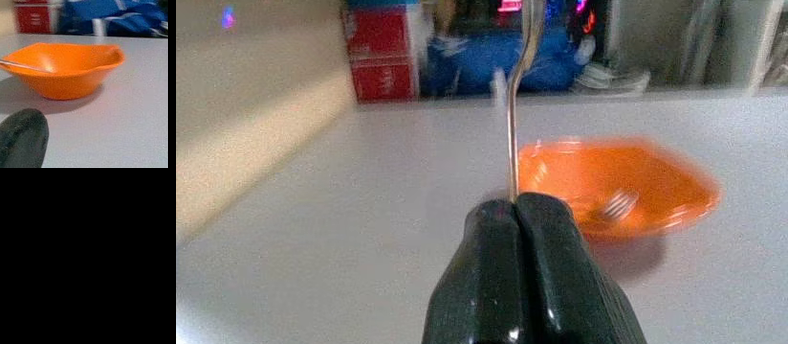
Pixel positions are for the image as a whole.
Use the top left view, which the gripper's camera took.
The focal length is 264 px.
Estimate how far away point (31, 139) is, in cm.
8.3
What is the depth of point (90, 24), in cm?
88.1
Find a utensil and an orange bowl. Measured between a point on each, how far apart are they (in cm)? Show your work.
Utensil: pixel (1, 61), depth ≈ 37.0 cm
Orange bowl: pixel (66, 68), depth ≈ 45.8 cm
Difference in the image plane ≈ 7.7 cm
Depth difference = 45.8 - 37.0 = 8.8 cm
Total distance = √(difference in the image plane² + depth difference²) = √(7.7² + 8.8²) = 11.7 cm
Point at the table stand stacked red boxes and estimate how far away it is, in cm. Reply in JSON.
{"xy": [38, 9], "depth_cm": 95.5}
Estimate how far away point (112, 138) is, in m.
0.287
